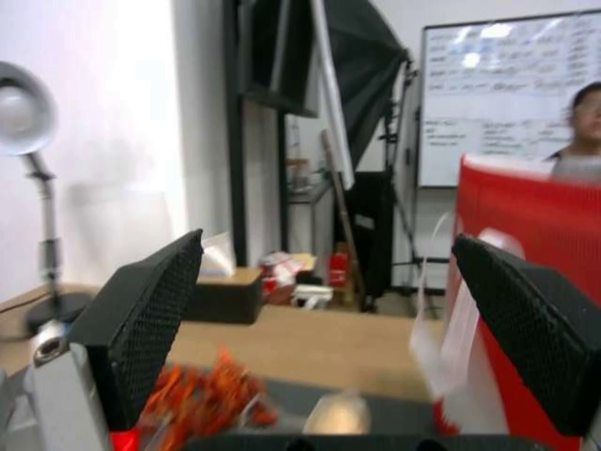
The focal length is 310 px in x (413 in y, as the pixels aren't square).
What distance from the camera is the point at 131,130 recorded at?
78.4 centimetres

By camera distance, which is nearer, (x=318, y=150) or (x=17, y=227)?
(x=17, y=227)

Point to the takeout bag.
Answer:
(532,213)

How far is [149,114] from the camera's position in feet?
2.51

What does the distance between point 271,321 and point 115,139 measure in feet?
1.80

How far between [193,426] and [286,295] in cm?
68.9

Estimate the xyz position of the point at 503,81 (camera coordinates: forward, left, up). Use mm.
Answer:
(2037, -1366, 743)

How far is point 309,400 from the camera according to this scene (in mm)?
496

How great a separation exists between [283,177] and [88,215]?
0.75m

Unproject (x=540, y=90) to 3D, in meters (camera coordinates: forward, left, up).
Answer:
(1.995, -1.583, 0.682)

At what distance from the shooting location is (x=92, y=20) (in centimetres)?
76.1

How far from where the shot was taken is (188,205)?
2.662ft

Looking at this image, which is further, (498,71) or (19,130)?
(498,71)

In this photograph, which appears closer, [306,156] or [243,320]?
[243,320]

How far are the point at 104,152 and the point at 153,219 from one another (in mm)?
214

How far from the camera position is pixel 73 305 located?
74.7 centimetres

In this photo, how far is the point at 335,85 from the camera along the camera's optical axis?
1.13 meters

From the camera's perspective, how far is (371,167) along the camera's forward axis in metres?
2.57
